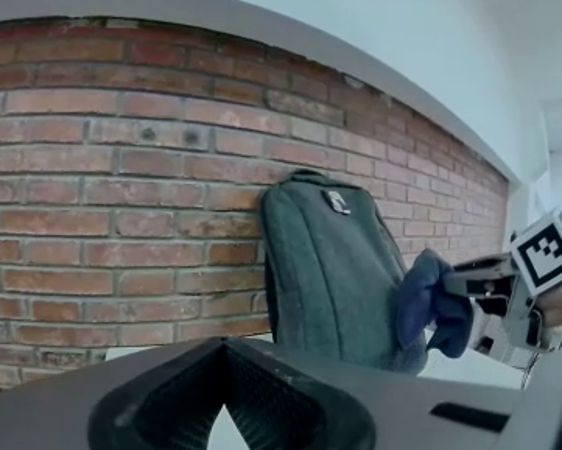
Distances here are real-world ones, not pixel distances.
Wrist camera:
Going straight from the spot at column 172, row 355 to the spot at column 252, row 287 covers 440 mm.
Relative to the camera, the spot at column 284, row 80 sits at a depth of 513 mm.
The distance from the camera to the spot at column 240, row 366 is 91 mm.
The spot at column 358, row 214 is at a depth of 478 mm.
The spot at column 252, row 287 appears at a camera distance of 511 mm.
